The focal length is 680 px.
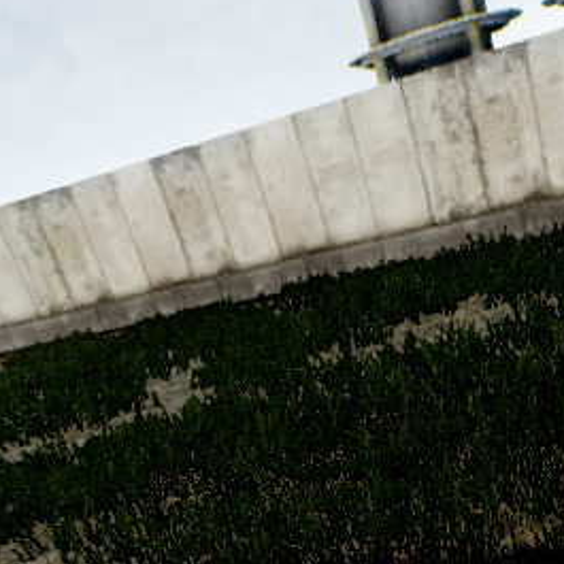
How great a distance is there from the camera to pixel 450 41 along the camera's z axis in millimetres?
19767

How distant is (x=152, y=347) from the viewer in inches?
553

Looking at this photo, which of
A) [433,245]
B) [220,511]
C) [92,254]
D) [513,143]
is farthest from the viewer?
[92,254]

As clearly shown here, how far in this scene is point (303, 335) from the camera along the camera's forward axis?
11.0m

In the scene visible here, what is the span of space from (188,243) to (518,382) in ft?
39.0

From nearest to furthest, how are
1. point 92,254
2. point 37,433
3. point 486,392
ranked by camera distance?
point 486,392
point 37,433
point 92,254

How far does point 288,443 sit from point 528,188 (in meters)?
9.36

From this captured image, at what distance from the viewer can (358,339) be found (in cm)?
1015

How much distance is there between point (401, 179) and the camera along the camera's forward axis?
14.8m

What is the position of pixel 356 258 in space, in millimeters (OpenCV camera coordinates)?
(1708, -490, 15538)

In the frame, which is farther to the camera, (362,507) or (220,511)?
(220,511)

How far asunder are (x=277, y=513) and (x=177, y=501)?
119 cm

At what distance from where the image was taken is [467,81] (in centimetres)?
1382

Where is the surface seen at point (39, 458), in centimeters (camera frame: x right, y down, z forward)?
(-310, 230, 898)

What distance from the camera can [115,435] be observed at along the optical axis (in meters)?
8.57

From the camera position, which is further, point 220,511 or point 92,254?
point 92,254

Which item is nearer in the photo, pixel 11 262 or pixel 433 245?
pixel 433 245

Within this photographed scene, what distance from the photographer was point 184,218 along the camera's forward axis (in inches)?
669

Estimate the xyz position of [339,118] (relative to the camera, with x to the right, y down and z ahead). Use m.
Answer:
(1.27, -3.35, 14.98)

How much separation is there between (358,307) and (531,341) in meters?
4.23

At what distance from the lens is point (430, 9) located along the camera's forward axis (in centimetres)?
1962

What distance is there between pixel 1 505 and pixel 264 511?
3.81 m

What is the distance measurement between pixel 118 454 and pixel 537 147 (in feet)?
32.8
